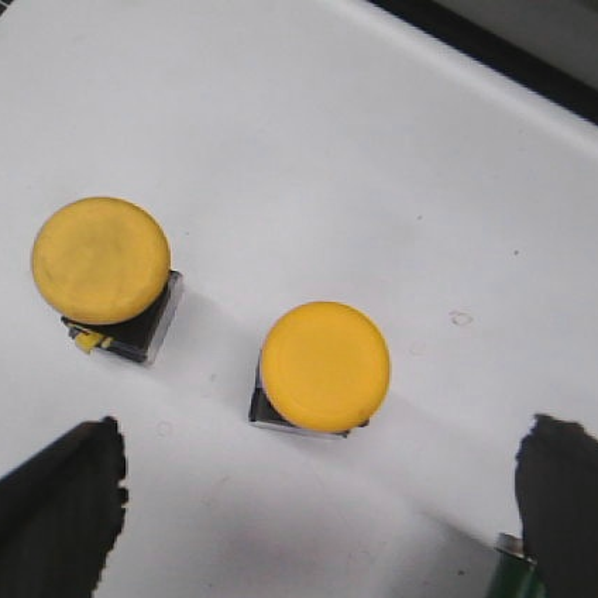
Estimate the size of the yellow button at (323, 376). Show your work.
Real size ≈ 3.8 cm
Edges: (318, 431), (332, 302)
Size in pixels = √((332 - 318)² + (431 - 302)²) = 130 px
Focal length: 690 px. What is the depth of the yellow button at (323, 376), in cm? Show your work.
Distance = focal length × real size / size in pixels = 690 × 3.8 / 130 = 20.2 cm
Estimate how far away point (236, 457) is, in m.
0.263
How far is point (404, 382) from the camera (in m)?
0.280
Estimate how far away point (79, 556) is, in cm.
10.1
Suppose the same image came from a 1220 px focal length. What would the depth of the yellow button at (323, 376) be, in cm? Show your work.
Distance = focal length × real size / size in pixels = 1220 × 3.8 / 130 = 35.7 cm
